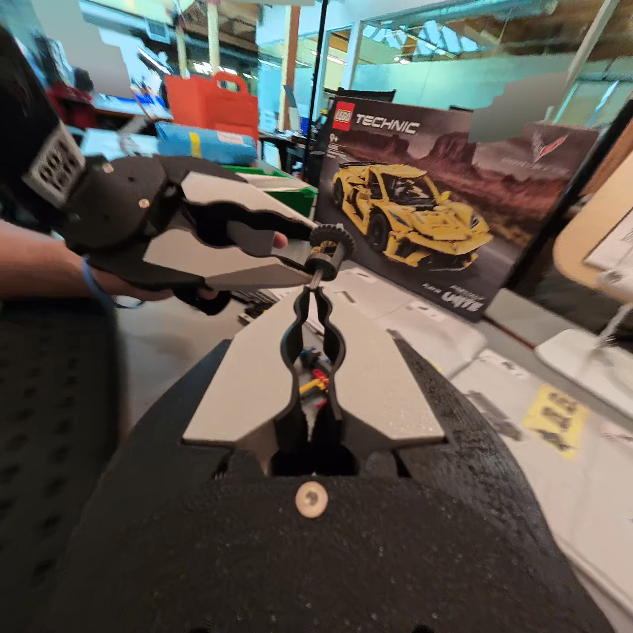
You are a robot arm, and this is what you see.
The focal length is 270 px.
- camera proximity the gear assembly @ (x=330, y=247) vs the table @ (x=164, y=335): The gear assembly
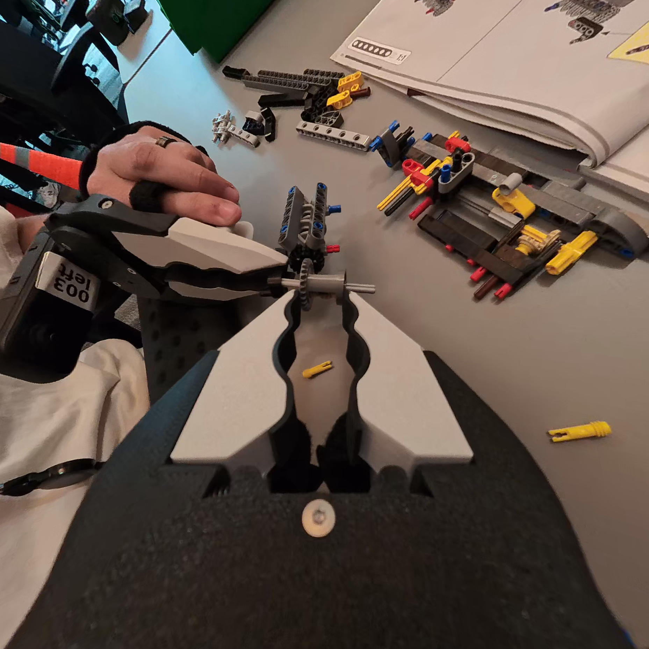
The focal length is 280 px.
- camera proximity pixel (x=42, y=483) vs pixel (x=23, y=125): Pixel (x=42, y=483)
